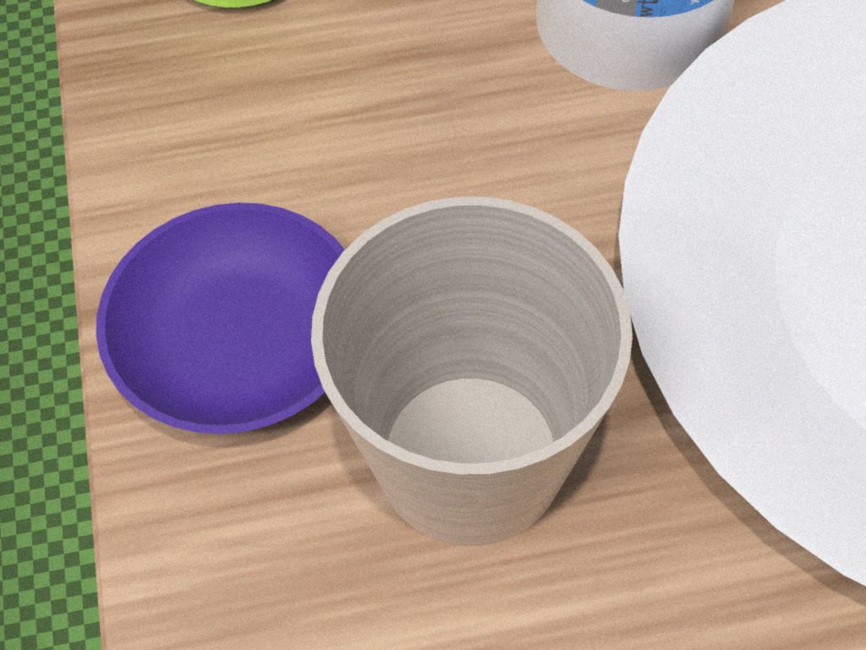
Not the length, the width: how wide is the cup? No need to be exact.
8 centimeters
